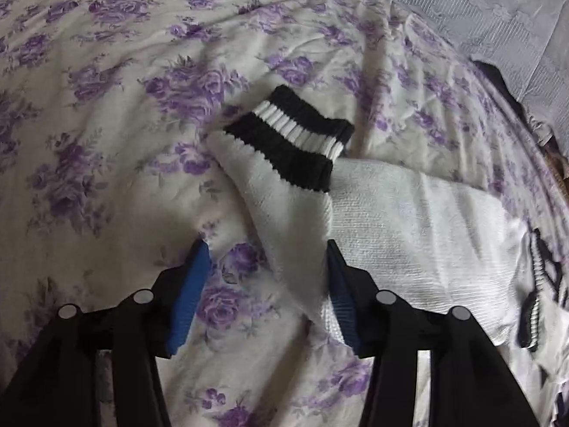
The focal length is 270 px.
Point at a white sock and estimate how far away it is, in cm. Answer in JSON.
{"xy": [279, 153], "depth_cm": 14.3}
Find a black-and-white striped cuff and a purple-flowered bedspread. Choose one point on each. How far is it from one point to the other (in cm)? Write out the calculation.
Black-and-white striped cuff: at (300, 141), depth: about 15.1 cm
Purple-flowered bedspread: at (112, 49), depth: about 16.7 cm
Difference in the image plane: about 16.2 cm
Depth difference = 16.7 - 15.1 = 1.6 cm
Total distance = sqrt(difference in the image plane^2 + depth difference^2) = sqrt(16.2^2 + 1.6^2) = 16.3 cm
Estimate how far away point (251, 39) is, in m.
0.22
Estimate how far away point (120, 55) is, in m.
0.17
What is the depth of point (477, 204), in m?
0.17
